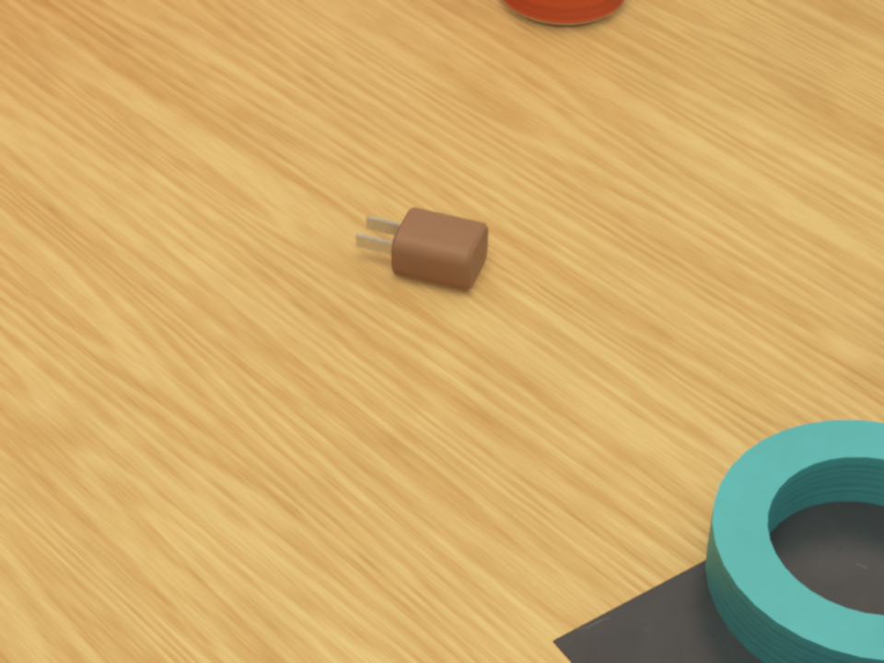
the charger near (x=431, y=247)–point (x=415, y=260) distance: 0.009 m
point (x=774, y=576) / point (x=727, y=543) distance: 0.021 m
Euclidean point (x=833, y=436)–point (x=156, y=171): 0.337 m
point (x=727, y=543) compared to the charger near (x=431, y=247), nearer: point (x=727, y=543)
